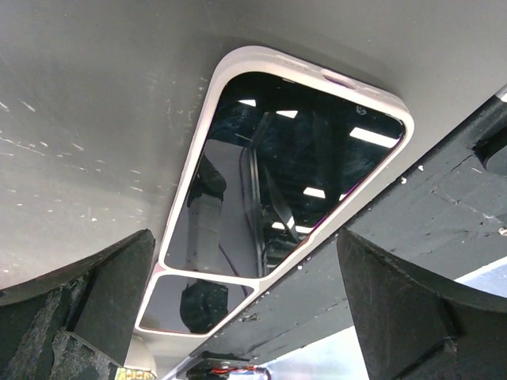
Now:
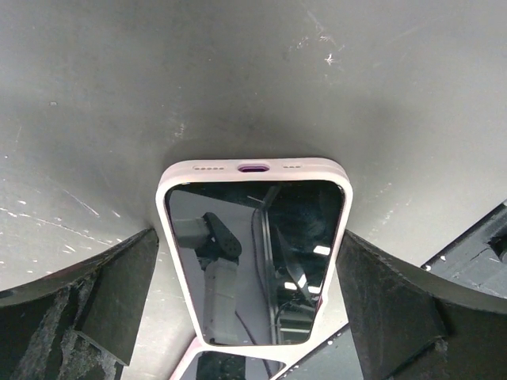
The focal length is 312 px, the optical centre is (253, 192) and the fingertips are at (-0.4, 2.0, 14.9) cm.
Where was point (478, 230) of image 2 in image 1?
[462, 132]
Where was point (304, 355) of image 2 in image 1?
[274, 282]
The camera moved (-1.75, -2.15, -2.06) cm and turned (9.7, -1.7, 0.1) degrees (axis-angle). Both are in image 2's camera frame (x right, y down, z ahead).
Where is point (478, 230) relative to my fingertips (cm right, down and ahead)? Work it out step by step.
In image 1: (462, 132)
Lens distortion: small
Without the rotation = (462, 132) rotated by (-9.7, 1.7, -0.1) degrees = (472, 185)
Disparity in y = 185 - 230 = -45 px
Pixels from centre = 185 - 192 = -7 px
Depth = (focal length * move down - pixels from centre * move ahead) / disparity = (312 * (-2.15) - (-7) * (-2.06)) / (-45) = (-670.8 - 14.42) / (-45) = -685.22 / (-45) = 15.2 cm
Right of the camera = (x - centre x) * depth / focal length = (478 - 253) * 15.2 / 312 = 11.0 cm
Down from the camera = (y - centre y) * depth / focal length = (230 - 192) * 15.2 / 312 = 1.9 cm
From the fingertips = (right, down, depth) - fingertips = (11.0, 1.9, 15.2) - (-0.4, 2.0, 14.9) = (11.4, -0.1, 0.3) cm
Between the fingers? no
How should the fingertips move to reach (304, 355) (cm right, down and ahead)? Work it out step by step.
In image 1: (274, 282)
Lens distortion: small
Without the rotation = (274, 282) rotated by (-9.7, 1.7, -0.1) degrees = (285, 343)
Disparity in x = 285 - 304 = -19 px
Pixels from centre = 285 - 253 = 32 px
Depth = (focal length * move right - pixels from centre * move ahead) / disparity = (312 * (-1.75) - 32 * (-2.06)) / (-19) = (-546 - (-65.92)) / (-19) = -480.08 / (-19) = 25.3 cm
Right of the camera ~ 4.2 cm
Down from the camera ~ 13.4 cm
From the fingertips = (right, down, depth) - fingertips = (4.2, 13.4, 25.3) - (-0.4, 2.0, 14.9) = (4.6, 11.4, 10.4) cm
Between the fingers? no
